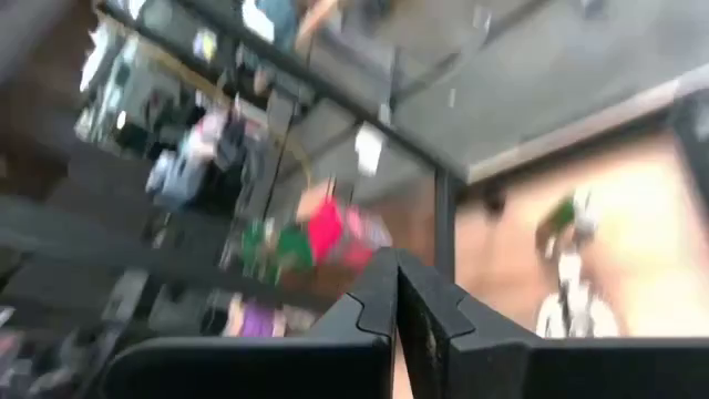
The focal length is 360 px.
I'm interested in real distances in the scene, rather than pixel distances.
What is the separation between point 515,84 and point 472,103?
0.214 metres

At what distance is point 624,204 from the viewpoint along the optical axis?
0.332 metres

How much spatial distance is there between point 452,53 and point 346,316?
2.139 metres

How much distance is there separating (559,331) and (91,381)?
0.638m

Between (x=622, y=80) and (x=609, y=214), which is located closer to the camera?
(x=609, y=214)

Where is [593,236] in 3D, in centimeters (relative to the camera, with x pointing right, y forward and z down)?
(22.3, 34.2, 3.4)

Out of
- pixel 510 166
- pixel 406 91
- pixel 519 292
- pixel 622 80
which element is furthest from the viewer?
pixel 406 91

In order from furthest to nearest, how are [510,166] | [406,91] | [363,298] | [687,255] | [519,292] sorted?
1. [406,91]
2. [510,166]
3. [519,292]
4. [687,255]
5. [363,298]

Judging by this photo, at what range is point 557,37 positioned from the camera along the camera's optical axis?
1.462 meters

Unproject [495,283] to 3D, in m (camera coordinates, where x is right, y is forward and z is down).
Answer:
(0.155, 0.413, 0.095)

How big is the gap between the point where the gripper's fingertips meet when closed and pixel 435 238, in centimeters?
40.1

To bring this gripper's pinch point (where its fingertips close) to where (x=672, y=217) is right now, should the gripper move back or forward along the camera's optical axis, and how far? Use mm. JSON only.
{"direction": "forward", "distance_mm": 191}

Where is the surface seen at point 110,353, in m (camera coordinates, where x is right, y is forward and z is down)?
(-0.382, 0.541, 0.232)

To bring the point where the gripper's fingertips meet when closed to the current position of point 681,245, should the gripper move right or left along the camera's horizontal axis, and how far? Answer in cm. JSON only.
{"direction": "right", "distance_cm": 25.0}

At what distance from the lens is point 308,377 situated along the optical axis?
35 millimetres

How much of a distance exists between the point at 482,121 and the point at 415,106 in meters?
0.523

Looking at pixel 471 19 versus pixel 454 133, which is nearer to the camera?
pixel 454 133

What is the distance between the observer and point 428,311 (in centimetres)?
6.9

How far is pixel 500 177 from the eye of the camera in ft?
1.498

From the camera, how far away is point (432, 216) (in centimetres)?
52.2

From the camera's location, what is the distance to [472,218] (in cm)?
46.9

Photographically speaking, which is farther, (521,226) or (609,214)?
(521,226)

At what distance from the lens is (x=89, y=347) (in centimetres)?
53.6

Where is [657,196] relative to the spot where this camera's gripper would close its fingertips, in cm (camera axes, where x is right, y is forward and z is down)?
(25.0, 20.3, -2.2)

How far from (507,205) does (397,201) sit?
200mm

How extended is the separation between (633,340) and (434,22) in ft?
8.214

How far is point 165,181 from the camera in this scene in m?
2.399
